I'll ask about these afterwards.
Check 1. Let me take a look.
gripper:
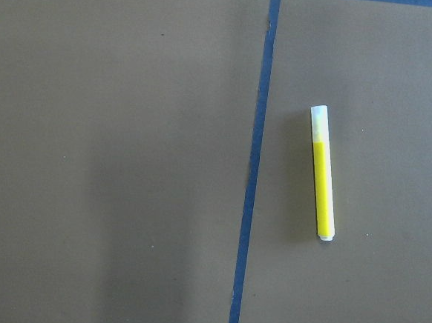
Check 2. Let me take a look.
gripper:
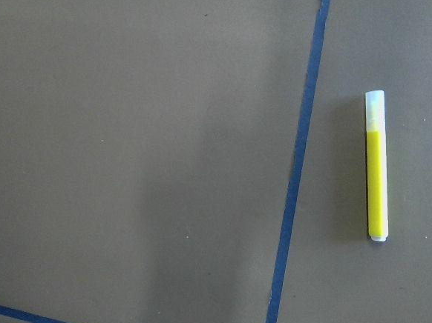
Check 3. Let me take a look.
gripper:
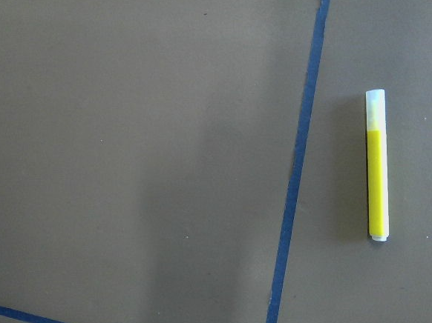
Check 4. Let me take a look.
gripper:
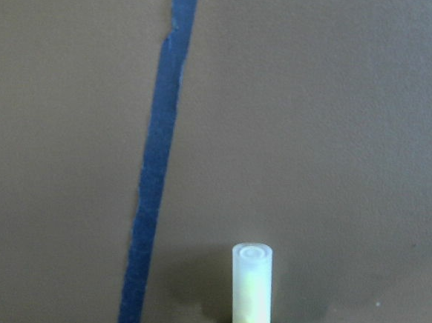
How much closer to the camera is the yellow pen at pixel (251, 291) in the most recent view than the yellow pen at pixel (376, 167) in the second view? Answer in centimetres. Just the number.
17.1
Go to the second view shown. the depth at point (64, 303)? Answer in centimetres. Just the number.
36.0
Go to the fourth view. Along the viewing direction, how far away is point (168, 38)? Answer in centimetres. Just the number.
12.6
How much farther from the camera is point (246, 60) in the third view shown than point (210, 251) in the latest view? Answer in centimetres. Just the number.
18.2
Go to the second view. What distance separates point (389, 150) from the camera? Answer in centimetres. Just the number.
30.8
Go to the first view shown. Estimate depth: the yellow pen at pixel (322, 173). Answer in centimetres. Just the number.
33.6
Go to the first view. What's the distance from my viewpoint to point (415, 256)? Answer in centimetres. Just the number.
34.0
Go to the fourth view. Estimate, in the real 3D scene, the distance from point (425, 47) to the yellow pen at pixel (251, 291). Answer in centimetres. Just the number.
11.1
